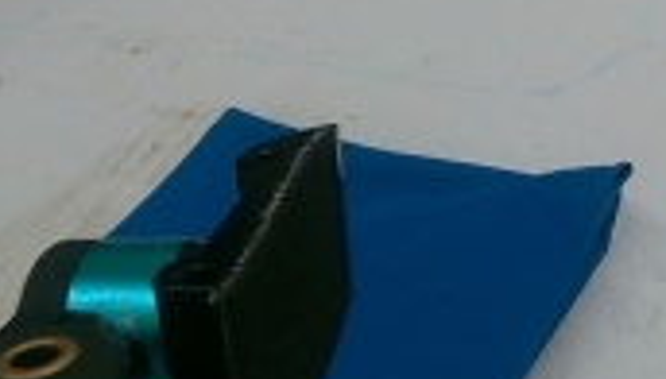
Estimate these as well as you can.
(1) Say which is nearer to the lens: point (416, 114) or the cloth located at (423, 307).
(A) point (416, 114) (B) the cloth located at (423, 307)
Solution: (B)
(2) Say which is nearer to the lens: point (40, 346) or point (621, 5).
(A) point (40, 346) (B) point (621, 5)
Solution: (A)
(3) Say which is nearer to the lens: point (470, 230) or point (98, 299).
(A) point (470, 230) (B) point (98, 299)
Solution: (B)
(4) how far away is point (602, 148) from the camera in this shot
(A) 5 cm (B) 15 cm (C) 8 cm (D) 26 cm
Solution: (D)
